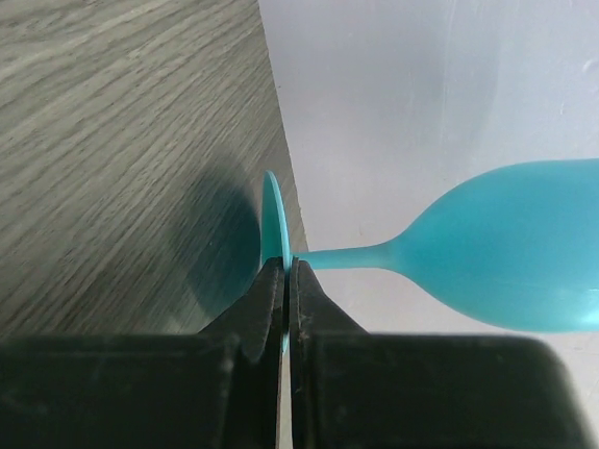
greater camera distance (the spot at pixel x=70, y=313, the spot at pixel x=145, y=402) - the spot at pixel x=70, y=313
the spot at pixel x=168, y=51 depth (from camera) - 0.126 metres
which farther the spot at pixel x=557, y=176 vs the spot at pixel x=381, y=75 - the spot at pixel x=381, y=75
